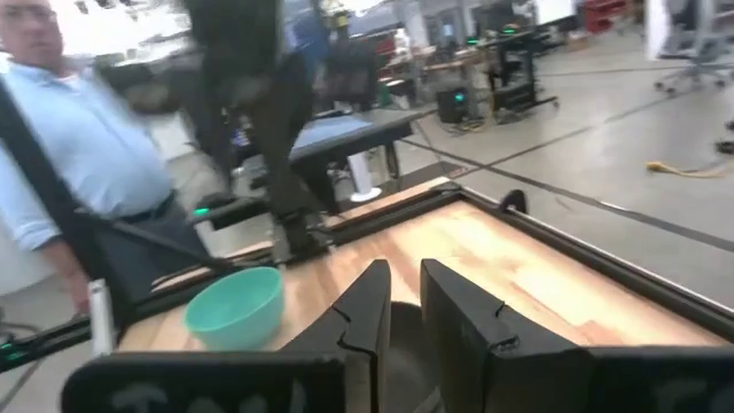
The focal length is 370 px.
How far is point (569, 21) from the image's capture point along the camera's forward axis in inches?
205.07

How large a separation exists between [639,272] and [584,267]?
0.065 m

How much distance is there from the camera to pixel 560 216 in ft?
7.570

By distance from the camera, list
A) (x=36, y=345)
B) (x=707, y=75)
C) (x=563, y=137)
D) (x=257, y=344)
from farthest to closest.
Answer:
(x=707, y=75) → (x=563, y=137) → (x=36, y=345) → (x=257, y=344)

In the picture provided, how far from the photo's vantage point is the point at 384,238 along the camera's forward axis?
760mm

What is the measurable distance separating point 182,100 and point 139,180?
3.330 ft

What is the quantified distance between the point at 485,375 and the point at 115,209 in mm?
1288

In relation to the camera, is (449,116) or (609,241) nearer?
(609,241)

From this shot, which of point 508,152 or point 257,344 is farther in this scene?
point 508,152

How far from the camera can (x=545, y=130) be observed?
389.7cm

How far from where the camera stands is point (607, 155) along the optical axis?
2942 millimetres

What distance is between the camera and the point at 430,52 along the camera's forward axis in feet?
16.597

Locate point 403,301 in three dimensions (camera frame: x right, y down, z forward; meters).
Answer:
(0.052, 0.138, 0.554)

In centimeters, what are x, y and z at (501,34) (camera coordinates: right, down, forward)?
(166.1, -214.8, 459.8)

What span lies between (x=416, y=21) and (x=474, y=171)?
266.0 centimetres

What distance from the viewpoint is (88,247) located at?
64.7cm

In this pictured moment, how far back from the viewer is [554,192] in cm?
263.5
